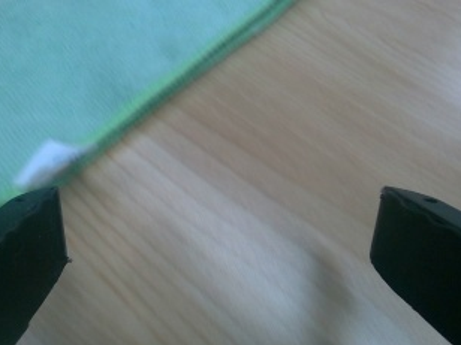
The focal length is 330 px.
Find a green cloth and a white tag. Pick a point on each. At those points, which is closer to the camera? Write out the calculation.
Green cloth: pixel (30, 70), depth ≈ 15.8 cm
White tag: pixel (57, 156), depth ≈ 13.1 cm
Depths: 13.1 < 15.8
Answer: white tag
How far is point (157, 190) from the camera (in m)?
0.133
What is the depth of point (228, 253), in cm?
12.0
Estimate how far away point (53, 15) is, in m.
0.176
